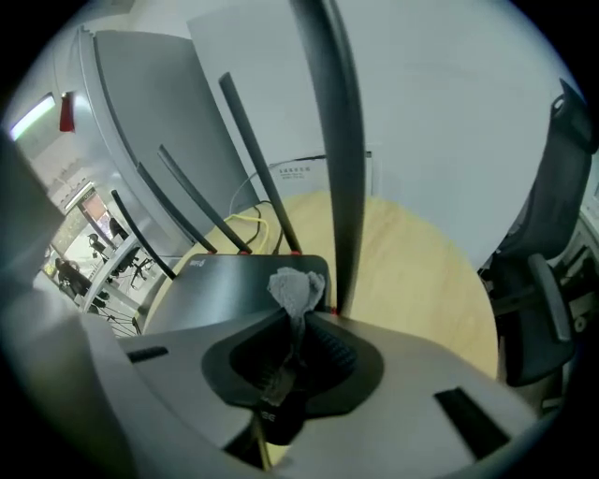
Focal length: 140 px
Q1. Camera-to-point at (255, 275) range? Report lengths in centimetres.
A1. Around 15.7 centimeters.

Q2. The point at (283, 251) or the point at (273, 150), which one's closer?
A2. The point at (283, 251) is closest.

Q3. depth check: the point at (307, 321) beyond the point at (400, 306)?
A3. No

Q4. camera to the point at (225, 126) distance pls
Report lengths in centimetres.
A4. The point at (225, 126) sits about 50.4 centimeters away.

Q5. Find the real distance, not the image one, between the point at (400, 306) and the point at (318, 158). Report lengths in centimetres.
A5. It comes to 35.1 centimeters.

